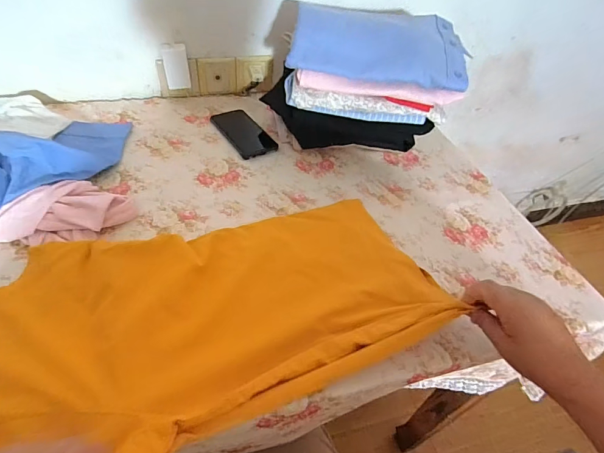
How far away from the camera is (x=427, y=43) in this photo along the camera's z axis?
61.0 cm

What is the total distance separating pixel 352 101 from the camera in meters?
0.611

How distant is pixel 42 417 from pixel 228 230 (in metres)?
0.299

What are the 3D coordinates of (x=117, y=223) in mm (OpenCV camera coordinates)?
(-277, -4, 526)

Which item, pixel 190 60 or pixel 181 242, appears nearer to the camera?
pixel 181 242

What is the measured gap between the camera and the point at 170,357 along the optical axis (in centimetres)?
40.0

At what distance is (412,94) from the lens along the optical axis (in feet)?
1.999

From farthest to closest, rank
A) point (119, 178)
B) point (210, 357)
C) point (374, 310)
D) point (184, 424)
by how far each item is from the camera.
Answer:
point (119, 178)
point (374, 310)
point (210, 357)
point (184, 424)

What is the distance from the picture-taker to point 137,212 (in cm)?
55.3

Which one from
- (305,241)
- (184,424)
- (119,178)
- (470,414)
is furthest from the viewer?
(470,414)

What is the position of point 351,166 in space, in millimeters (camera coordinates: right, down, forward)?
(94, -117, 702)

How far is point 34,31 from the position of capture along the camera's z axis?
66.0 centimetres

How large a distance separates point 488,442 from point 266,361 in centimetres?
105.7

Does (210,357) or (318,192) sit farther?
(318,192)

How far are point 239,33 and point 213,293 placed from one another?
1.988 ft

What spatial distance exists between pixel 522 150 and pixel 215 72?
1297 millimetres

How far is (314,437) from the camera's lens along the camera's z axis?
574 millimetres

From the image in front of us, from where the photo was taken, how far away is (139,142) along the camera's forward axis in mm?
674

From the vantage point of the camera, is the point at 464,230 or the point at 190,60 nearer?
the point at 464,230

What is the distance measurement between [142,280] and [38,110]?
49.4 centimetres

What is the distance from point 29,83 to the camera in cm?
71.7

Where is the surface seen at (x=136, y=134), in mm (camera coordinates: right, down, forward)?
(-329, -183, 691)

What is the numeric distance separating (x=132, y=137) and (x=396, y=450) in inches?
44.37
